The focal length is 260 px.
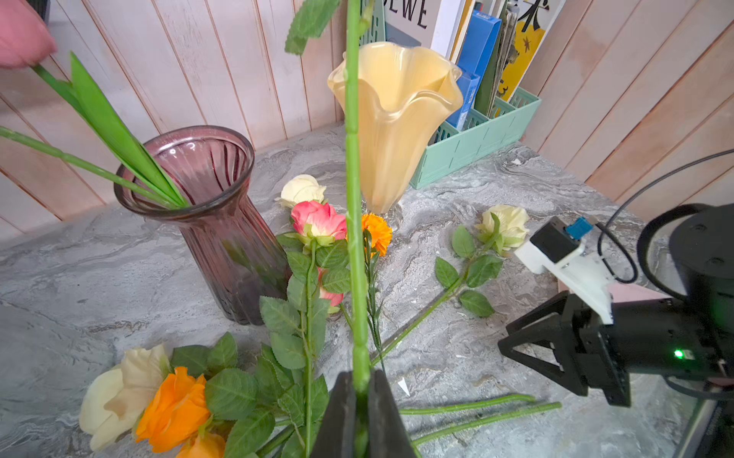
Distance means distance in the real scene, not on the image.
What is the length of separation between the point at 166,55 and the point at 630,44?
0.775m

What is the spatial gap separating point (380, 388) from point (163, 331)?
0.371m

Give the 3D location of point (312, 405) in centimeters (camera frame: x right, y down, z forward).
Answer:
(-5.1, 17.1, 27.5)

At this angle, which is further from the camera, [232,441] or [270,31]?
[270,31]

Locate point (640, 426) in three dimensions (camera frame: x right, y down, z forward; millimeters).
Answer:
(323, 207, 295)

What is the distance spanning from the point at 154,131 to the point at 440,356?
1.869 ft

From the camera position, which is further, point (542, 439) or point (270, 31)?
point (270, 31)

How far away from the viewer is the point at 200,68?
430mm

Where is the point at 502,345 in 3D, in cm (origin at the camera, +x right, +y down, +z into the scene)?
(16.4, 12.0, 29.6)

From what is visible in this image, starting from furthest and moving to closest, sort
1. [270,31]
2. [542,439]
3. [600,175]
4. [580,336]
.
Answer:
[600,175] > [270,31] > [542,439] > [580,336]

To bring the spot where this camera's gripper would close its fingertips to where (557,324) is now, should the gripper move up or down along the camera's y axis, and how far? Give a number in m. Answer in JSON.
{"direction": "down", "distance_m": 0.030}

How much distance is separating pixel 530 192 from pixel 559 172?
4.21 inches

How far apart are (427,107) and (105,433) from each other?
1.388ft

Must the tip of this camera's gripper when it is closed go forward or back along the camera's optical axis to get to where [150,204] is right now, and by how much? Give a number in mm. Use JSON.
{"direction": "forward", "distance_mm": 94}

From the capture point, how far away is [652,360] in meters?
0.205

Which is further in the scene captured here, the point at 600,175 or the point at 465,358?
the point at 600,175

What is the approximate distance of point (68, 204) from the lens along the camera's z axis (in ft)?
1.438

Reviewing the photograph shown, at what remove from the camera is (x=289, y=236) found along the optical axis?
1.216 feet

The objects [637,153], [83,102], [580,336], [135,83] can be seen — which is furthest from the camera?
[637,153]

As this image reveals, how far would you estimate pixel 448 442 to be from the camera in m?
0.280

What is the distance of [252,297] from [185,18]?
1.330 ft

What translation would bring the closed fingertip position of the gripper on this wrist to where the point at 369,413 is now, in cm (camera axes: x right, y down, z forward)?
(0.3, -0.3, -2.3)

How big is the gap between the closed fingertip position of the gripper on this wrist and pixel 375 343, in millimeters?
249

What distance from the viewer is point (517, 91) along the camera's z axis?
569mm

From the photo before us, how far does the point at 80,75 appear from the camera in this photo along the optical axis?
14.2 cm

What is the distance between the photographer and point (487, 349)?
1.101 feet

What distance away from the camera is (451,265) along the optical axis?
40.2 cm
